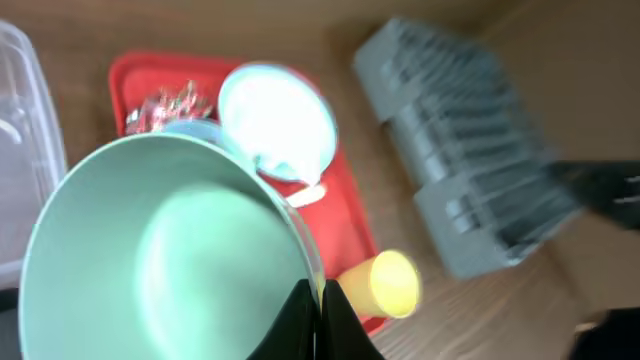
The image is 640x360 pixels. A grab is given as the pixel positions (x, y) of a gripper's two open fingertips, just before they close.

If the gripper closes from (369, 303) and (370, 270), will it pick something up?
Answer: No

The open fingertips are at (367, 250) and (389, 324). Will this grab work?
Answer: Yes

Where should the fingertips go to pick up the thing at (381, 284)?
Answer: [[371, 249], [389, 325]]

